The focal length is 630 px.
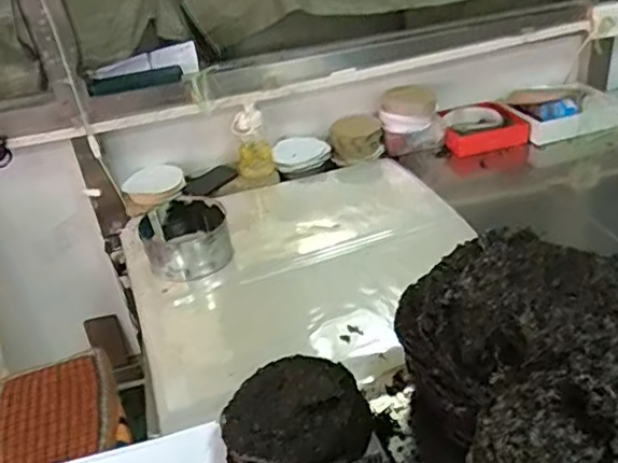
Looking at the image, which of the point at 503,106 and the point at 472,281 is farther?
the point at 503,106

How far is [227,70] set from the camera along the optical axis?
1.614 meters

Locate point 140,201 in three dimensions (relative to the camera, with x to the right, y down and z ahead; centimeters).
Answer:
(-42.7, -7.5, 159.5)

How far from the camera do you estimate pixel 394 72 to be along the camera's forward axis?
1779 mm

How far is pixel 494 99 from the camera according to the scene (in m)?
1.934

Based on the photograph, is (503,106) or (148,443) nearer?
(148,443)

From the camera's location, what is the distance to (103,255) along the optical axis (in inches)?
70.42

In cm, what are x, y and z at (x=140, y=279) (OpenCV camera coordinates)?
(-40.3, 11.5, 150.7)

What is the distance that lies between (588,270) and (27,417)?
116.8 cm

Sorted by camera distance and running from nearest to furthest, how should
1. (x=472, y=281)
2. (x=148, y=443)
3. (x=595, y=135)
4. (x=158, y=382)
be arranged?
(x=472, y=281) → (x=148, y=443) → (x=158, y=382) → (x=595, y=135)

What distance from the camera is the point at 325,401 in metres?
0.908

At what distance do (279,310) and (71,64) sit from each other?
738 mm

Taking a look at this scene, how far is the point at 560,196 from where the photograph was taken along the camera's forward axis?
6.916ft

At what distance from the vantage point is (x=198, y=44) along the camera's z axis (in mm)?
1605

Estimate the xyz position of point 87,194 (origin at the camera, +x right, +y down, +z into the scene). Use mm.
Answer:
(-573, -96, 1632)

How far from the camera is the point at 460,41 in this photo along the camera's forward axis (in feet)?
5.996

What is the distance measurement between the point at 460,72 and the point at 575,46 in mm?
364

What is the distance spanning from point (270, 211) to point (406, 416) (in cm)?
77.7

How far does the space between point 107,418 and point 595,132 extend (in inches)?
58.10

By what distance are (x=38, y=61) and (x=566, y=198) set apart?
1.676 meters

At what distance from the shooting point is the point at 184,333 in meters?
1.429

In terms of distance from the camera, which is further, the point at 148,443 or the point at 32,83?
the point at 32,83

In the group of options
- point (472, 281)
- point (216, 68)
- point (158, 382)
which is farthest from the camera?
point (216, 68)
